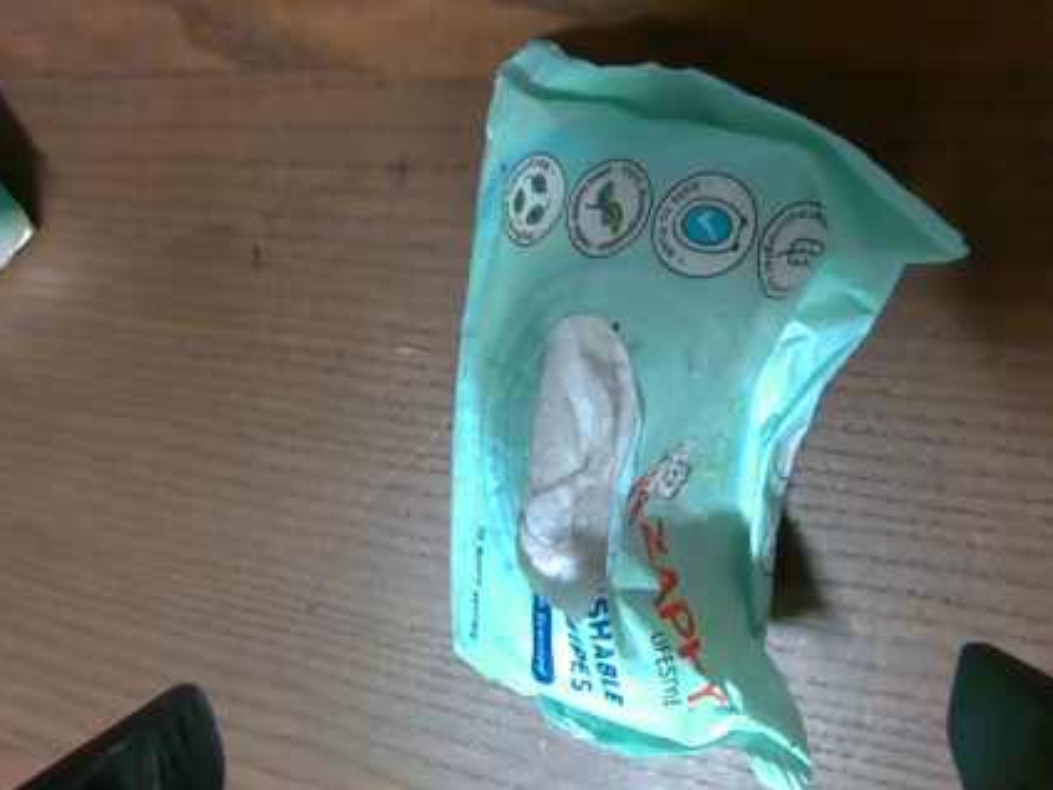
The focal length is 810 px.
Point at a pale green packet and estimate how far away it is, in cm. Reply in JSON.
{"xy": [686, 219], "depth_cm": 10.9}
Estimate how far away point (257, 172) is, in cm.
16.2
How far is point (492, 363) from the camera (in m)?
0.132
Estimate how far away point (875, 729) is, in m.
0.157
